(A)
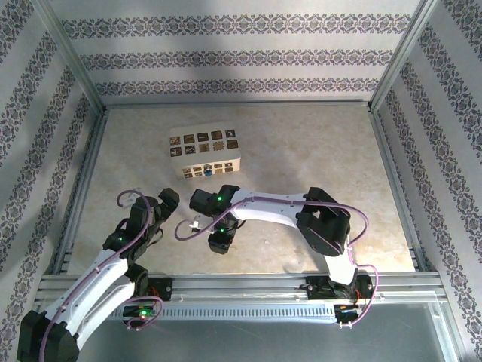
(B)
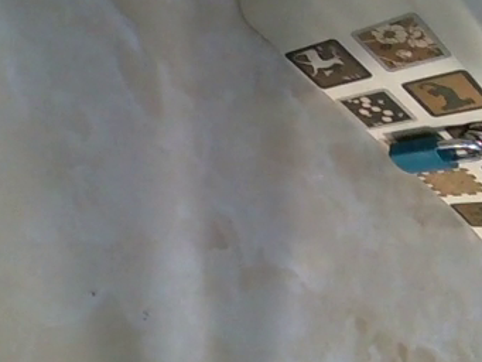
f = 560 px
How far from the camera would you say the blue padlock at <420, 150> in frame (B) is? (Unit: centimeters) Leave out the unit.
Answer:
26.7
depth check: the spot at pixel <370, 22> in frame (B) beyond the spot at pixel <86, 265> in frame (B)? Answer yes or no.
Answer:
yes
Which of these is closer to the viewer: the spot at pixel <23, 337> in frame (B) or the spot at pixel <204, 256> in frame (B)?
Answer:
spot at pixel <23, 337> in frame (B)
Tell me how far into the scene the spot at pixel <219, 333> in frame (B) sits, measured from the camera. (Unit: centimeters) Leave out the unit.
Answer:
20.9
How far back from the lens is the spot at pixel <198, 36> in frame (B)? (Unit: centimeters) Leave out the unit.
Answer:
21.3
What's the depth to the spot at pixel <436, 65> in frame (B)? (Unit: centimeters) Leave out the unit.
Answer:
22.0
